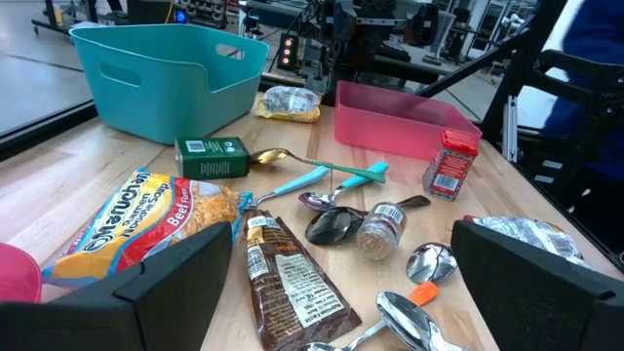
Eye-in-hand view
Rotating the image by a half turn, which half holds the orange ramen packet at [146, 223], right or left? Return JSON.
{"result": "right"}
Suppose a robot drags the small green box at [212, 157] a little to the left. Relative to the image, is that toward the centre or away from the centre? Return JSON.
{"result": "away from the centre"}
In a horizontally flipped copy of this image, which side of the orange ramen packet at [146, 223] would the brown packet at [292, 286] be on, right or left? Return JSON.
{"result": "left"}
